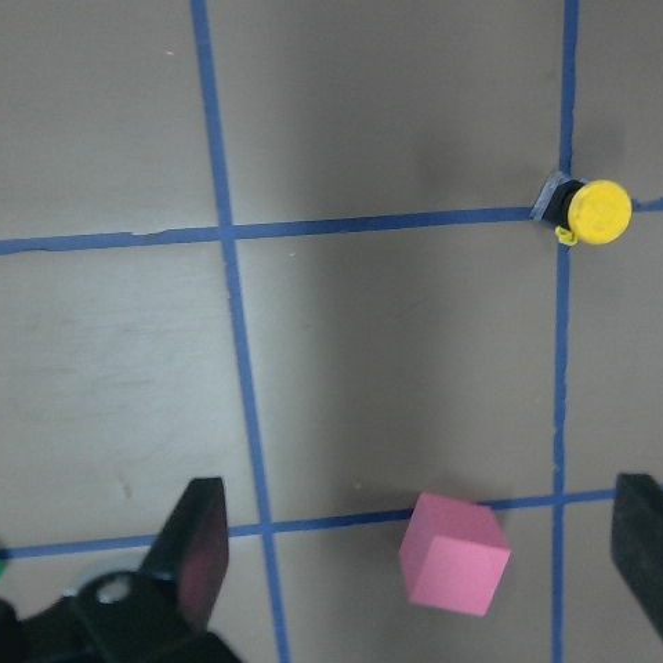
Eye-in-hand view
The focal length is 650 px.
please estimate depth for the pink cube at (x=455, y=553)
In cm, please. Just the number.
46.3

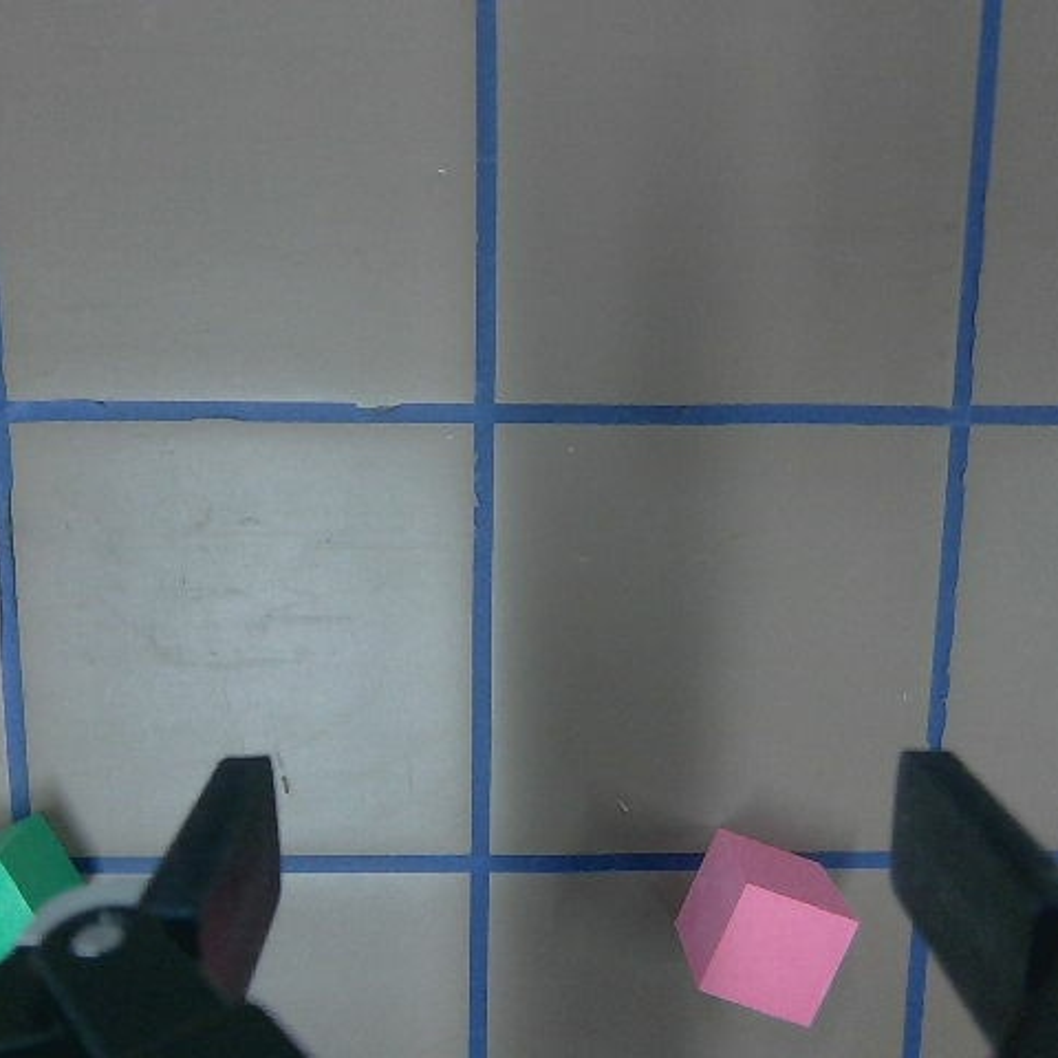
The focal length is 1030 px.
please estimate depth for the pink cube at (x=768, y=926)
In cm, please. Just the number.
48.7

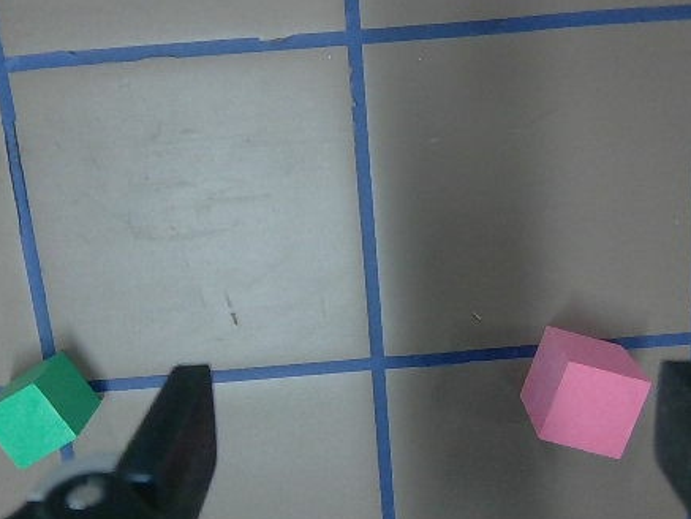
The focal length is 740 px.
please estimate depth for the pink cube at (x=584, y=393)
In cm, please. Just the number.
48.8

